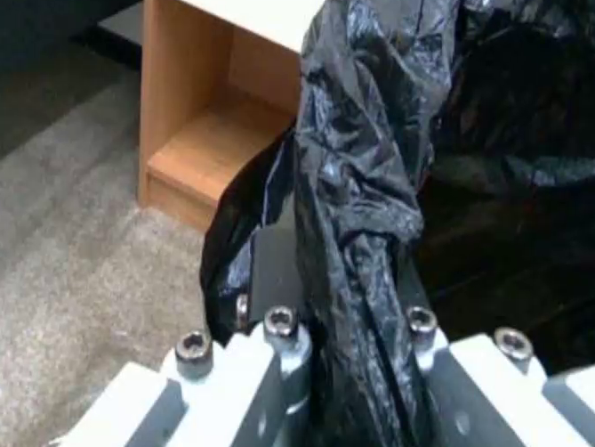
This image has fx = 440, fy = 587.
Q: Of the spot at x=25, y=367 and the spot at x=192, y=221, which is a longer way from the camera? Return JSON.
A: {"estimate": "spot at x=192, y=221"}
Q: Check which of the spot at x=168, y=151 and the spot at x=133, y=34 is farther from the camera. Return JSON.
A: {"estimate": "spot at x=133, y=34"}
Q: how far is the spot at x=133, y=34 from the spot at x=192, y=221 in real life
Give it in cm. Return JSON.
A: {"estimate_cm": 47.5}
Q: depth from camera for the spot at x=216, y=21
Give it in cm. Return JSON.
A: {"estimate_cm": 75.8}
